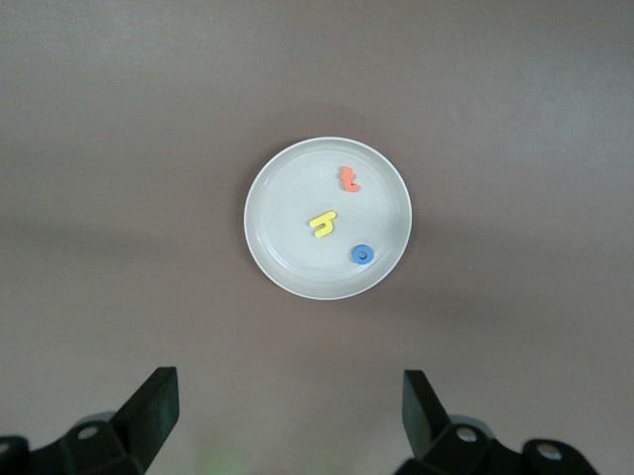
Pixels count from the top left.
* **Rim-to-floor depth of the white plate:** 2cm
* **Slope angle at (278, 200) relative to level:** 10 deg
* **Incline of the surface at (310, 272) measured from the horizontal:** 19 deg
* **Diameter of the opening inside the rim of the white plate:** 19cm
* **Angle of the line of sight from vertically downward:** 17 deg
